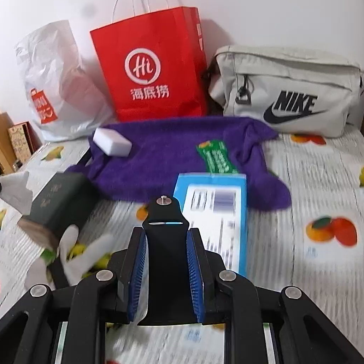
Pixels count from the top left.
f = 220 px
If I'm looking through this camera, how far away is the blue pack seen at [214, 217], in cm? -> 22.8 cm
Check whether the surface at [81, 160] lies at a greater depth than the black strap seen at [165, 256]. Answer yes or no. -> yes
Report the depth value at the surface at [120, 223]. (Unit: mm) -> 315 mm
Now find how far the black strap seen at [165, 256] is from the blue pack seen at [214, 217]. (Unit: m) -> 0.123 m
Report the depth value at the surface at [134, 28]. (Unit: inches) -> 14.3 in
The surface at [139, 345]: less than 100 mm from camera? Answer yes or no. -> no
